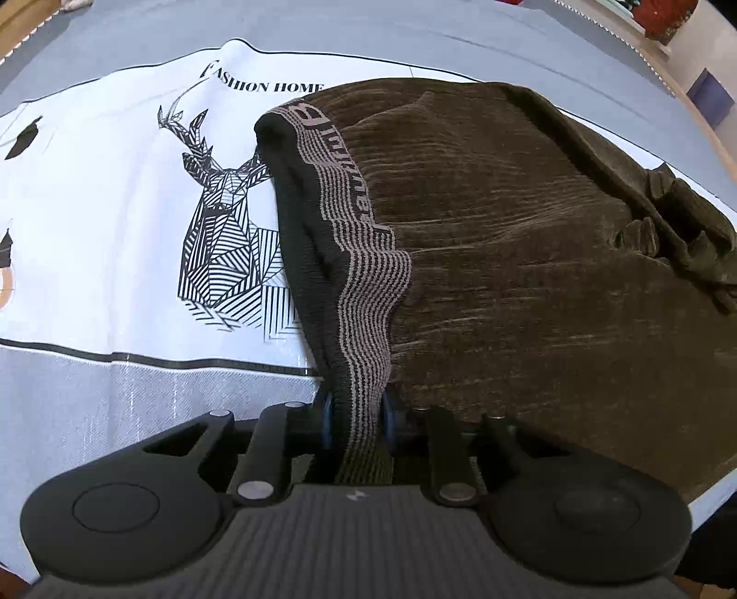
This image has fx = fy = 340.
Guess how far point (543,327) is from the lens. I need it in m. A rough figure will do. Leave out the unit.
0.19
Give the depth of point (622,260) relative to the camera. I need it in m. A rough figure will do. Leave out the unit.
0.21
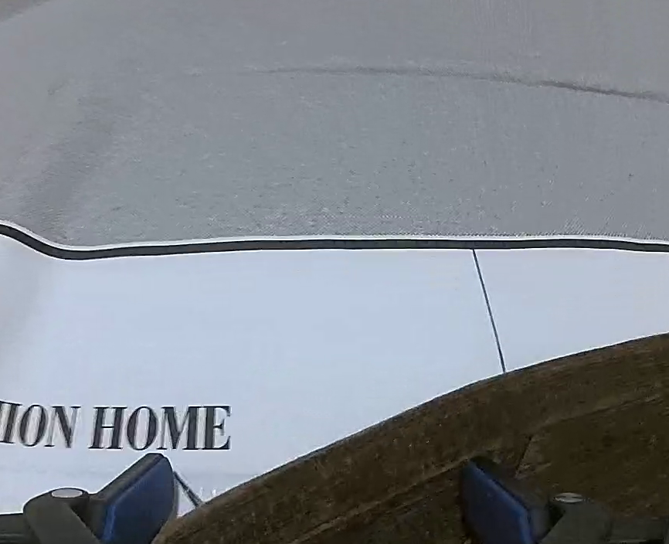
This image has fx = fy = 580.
Guess how far point (335,430) is from the lens. I need it in m. A rough figure will do. Leave out the unit.
0.18
Give the depth of point (657,307) relative to the camera. I need it in m. A rough figure will do. Leave out the unit.
0.21
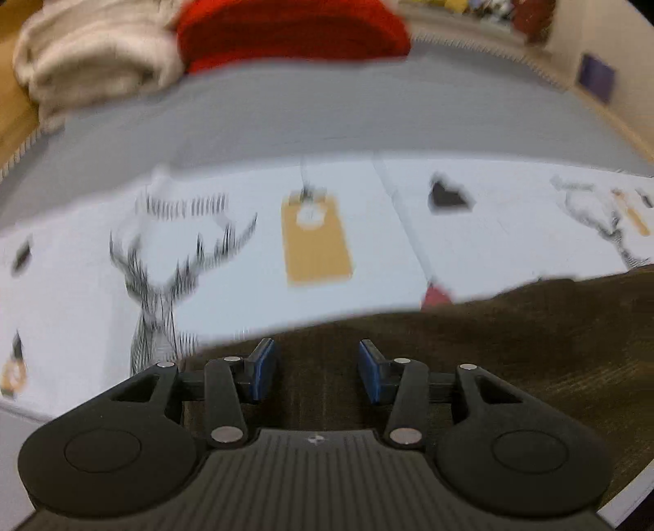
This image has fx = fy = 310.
Guess how far point (475,195) is from the lens. I need it in m. A rough figure will do. Leave out the unit.
0.34
Give the depth of point (349,22) relative to the camera. I need it in m. A rough figure will do. Leave out the unit.
0.53
